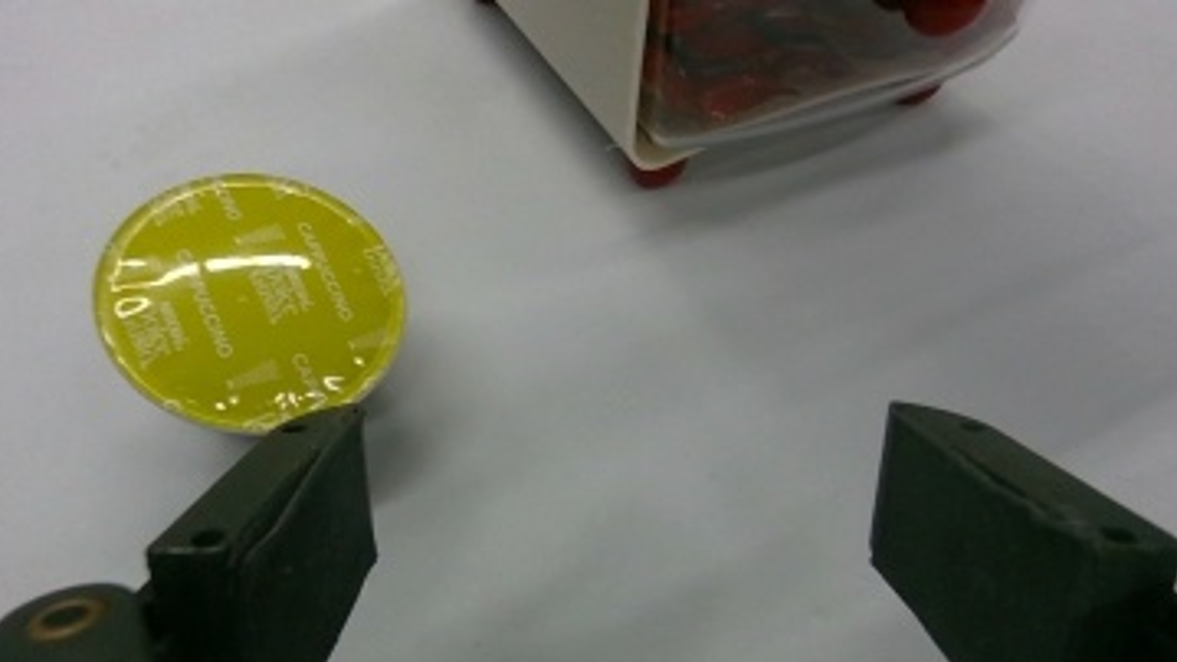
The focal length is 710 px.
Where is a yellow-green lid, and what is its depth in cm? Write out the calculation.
Pixel: (247, 280)
Edge pixels: (109, 346), (389, 253)
Apparent size = √((389 − 109)² + (346 − 253)²) = 295 px
Real size ≈ 5.1 cm
Depth = focal length × real size / apparent size = 710 × 5.1 / 295 = 12.3 cm
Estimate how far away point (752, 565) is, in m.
0.135
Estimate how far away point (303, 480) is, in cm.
7.8
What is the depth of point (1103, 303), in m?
0.176
